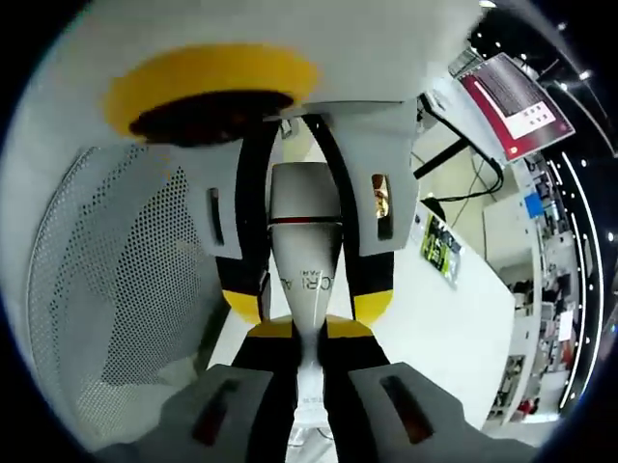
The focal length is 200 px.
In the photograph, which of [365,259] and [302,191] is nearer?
[365,259]

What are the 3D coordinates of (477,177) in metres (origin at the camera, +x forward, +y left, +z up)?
(2.443, -2.725, 0.813)

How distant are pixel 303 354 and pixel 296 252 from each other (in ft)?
0.177

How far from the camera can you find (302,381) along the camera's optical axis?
8.9 centimetres

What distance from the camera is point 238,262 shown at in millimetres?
91

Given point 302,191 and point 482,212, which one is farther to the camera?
point 482,212

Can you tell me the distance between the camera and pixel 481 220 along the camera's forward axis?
2038 millimetres

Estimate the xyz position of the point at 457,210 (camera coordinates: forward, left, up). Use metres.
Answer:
(1.777, -1.567, 0.180)

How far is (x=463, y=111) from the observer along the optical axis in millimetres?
279

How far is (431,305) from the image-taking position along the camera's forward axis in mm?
319

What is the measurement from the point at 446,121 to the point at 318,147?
22.1 centimetres

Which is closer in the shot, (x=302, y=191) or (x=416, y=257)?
(x=302, y=191)

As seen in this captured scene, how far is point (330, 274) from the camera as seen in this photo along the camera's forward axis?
10.2 cm

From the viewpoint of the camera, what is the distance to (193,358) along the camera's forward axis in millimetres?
177

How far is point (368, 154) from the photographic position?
2.58 inches

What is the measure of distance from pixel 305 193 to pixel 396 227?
0.169 feet

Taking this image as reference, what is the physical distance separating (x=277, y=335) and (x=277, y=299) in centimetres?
15.4
